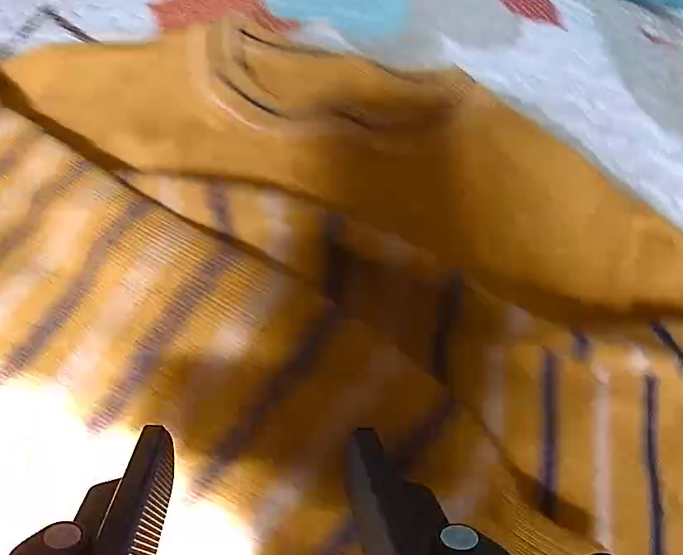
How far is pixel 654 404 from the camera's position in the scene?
0.149 metres

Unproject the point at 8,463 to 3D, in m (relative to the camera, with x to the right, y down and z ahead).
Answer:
(-0.109, 0.062, 0.134)

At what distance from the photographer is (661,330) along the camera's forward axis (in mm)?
161

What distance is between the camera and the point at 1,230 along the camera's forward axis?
0.546 feet

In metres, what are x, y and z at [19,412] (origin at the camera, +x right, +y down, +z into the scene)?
(-0.104, 0.044, 0.138)

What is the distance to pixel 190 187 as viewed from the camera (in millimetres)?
174

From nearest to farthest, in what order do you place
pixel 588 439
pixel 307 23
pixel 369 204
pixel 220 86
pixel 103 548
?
1. pixel 103 548
2. pixel 588 439
3. pixel 369 204
4. pixel 220 86
5. pixel 307 23

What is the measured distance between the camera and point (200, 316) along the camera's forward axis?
0.149m

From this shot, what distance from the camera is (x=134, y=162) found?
7.78 inches

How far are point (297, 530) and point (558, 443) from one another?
0.289 feet

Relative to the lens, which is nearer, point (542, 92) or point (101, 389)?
point (101, 389)

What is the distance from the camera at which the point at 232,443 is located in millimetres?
131

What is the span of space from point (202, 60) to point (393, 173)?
115mm

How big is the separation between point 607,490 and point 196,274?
15.2cm

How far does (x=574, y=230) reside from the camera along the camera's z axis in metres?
0.188

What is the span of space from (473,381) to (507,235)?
0.063 metres

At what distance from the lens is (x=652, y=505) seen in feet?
0.441

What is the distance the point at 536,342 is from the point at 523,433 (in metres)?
0.031

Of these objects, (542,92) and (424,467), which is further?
(542,92)

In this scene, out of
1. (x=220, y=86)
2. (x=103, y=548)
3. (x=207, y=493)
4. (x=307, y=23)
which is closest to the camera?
(x=103, y=548)

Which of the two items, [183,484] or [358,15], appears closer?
[183,484]

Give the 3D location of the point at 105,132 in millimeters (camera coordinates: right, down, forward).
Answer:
(-104, -68, 205)
